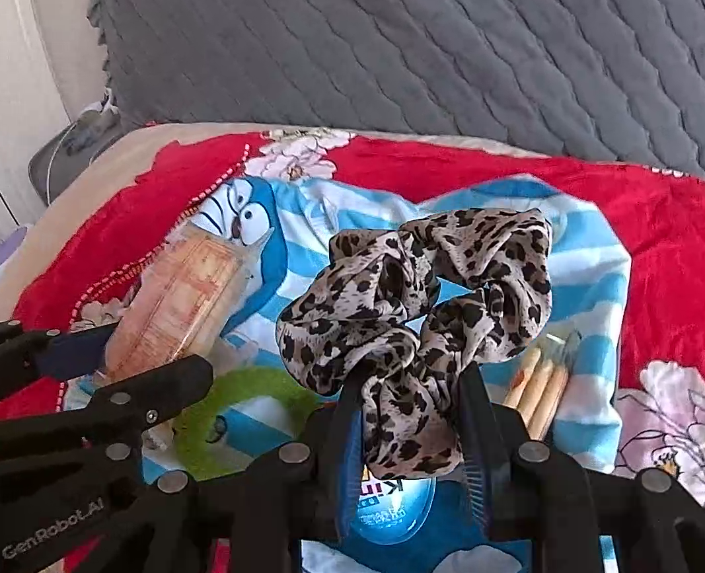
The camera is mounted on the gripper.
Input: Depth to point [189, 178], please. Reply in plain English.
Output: The z-distance from the camera to point [189, 178] is 0.424 metres.
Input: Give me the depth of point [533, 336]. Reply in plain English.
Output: From the viewpoint of this photo, point [533, 336] is 0.113 metres away.
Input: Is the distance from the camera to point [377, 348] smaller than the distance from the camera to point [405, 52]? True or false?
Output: True
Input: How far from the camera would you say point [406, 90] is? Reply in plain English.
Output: The depth of point [406, 90] is 0.439 metres.
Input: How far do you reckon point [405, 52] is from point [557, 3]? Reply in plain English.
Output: Between point [405, 52] and point [557, 3], the distance is 0.182 metres.
